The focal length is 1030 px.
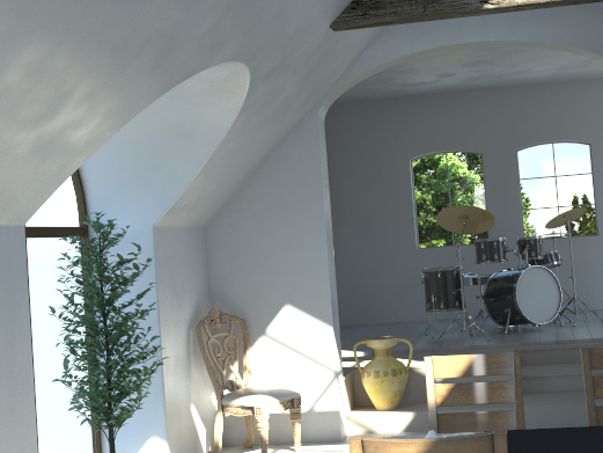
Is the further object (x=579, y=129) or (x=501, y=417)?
(x=579, y=129)

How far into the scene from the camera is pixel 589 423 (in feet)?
15.5

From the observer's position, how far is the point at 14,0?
12.9ft

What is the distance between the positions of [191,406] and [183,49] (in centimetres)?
341

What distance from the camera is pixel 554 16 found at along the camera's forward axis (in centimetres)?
798

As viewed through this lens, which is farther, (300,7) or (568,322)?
(568,322)

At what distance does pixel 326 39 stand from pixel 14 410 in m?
3.38

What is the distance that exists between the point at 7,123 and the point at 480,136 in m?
9.33

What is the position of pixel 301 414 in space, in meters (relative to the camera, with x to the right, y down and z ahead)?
(0.00, 1.46, 8.11)

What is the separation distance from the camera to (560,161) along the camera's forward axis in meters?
13.1

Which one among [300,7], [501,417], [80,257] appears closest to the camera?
[501,417]

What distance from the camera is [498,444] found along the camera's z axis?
9.68 feet

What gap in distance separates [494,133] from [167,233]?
21.6 ft

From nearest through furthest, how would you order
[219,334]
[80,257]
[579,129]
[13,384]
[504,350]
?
[13,384] < [80,257] < [219,334] < [504,350] < [579,129]

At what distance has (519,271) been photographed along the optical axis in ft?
35.6

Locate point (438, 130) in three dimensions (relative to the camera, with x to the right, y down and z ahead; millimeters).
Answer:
(1790, -1259, 13330)

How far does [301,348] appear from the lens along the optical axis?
8.44 metres

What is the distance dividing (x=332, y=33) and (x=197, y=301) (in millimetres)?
2452

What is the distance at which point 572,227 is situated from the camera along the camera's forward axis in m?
13.0

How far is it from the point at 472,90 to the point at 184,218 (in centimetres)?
636

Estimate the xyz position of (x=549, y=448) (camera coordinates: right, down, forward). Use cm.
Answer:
(94, 85, 389)

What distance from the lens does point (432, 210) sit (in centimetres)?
1345

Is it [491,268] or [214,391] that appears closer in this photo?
[214,391]
